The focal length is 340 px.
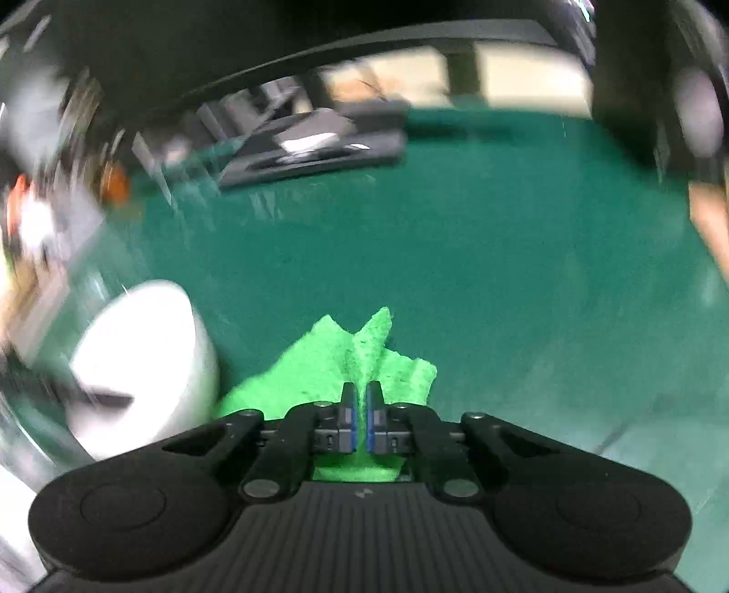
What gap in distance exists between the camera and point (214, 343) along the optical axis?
0.232 m

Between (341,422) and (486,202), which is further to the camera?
(486,202)

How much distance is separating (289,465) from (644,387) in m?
0.192

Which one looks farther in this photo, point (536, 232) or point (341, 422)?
point (536, 232)

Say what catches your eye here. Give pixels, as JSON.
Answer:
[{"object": "bowl", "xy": [151, 361]}]

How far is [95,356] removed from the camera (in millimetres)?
171

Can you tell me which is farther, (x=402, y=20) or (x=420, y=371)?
(x=402, y=20)

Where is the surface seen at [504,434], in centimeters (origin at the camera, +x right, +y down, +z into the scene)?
(3.6, 3.2, 7.7)

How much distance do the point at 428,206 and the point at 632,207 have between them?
0.189 m

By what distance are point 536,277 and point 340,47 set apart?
0.891 ft

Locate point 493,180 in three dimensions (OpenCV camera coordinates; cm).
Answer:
(11.6, -11.5, 27.0)

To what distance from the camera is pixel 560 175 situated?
256 mm

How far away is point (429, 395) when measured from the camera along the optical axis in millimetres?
174

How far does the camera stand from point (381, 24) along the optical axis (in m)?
0.227

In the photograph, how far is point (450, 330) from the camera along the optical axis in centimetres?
19.4

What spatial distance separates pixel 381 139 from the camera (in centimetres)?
32.6

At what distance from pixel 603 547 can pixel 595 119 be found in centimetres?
48.1

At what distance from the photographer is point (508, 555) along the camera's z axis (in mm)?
37
